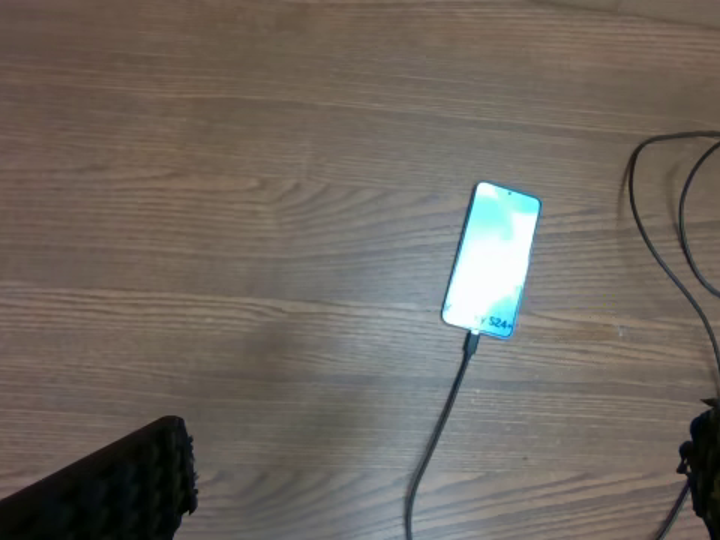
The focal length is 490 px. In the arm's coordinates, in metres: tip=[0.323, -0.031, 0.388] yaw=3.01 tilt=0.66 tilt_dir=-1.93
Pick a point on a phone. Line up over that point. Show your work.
Phone: pixel (488, 282)
Spot straight below the gripper: (353, 378)
Error right in the picture: about 0.134 m
Error up in the picture: about 0.099 m
Picture right, in the arm's axes = (cos(yaw), sin(yaw)) = (cos(3.01), sin(3.01)) = (-0.991, 0.131)
Picture up, in the arm's axes = (-sin(yaw), cos(yaw)) = (-0.131, -0.991)
Move = error right * picture right + error up * picture up = 0.134 * (-0.991, 0.131) + 0.099 * (-0.131, -0.991) = (-0.146, -0.081) m
Target = tip + move = (0.323, -0.031) + (-0.146, -0.081) = (0.177, -0.112) m
Distance to move = sqrt((-0.146)^2 + (-0.081)^2) = 0.167 m
Already lined up (within 0.02 m)? 0.167 >= 0.02, so no
